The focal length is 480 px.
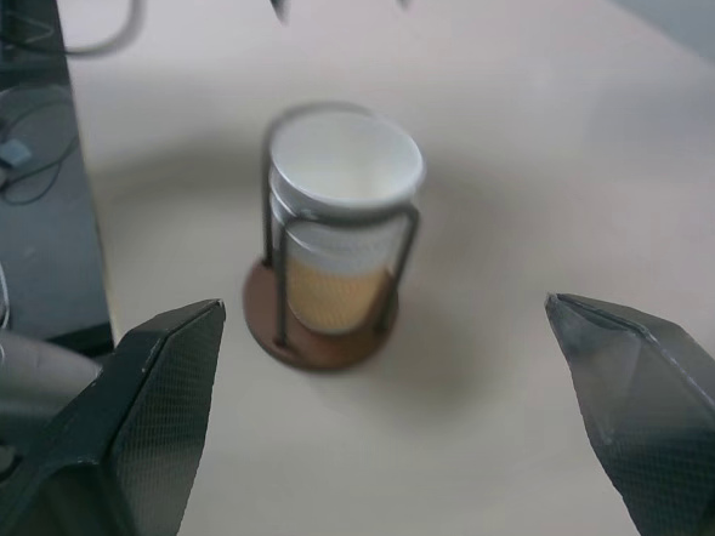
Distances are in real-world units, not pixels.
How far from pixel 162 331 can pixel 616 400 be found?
2.89 inches

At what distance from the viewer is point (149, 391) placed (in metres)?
0.064

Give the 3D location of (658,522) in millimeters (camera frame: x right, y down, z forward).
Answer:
(43, 37, 69)

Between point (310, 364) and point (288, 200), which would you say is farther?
point (310, 364)

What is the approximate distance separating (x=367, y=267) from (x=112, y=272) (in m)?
0.191

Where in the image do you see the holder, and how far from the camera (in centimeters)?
(313, 338), 29.1 centimeters

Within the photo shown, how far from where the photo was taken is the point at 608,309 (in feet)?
0.281

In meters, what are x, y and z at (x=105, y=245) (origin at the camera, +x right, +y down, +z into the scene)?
(-0.177, -0.016, 0.332)

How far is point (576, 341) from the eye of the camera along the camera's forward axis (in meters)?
0.091

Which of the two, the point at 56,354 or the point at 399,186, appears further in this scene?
the point at 56,354

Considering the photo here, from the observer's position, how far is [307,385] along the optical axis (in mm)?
285

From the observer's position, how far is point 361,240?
0.214m

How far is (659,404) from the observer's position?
0.069m

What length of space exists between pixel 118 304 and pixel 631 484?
30.2cm

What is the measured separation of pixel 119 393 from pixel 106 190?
35.0 centimetres

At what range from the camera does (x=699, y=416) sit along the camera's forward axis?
0.062 metres

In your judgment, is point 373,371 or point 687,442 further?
point 373,371

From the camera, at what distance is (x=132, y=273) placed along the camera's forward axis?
1.049ft
